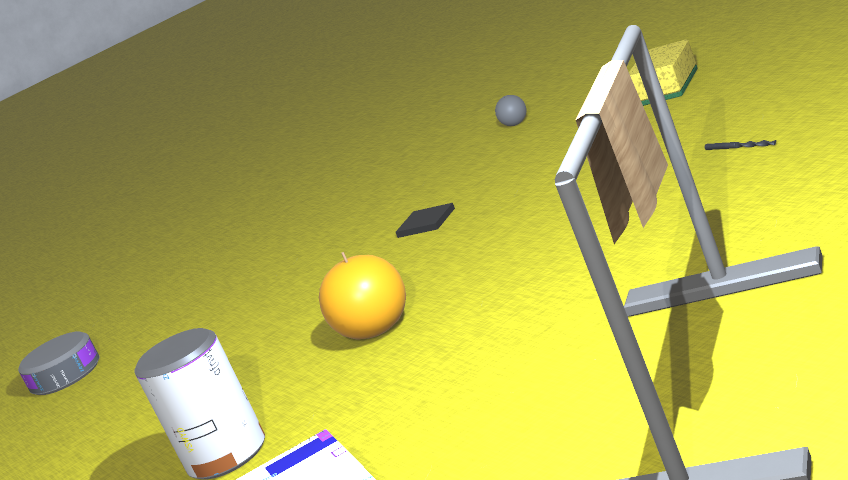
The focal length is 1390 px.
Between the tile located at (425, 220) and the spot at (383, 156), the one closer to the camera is the tile located at (425, 220).
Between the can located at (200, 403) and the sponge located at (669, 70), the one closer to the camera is the can.
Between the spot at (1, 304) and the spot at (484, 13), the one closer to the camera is the spot at (1, 304).
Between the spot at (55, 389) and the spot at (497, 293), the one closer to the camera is the spot at (497, 293).
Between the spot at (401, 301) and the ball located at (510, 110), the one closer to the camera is the spot at (401, 301).
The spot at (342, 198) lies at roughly 1.77 m from the camera.
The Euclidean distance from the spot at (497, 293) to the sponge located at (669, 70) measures 0.45 m.
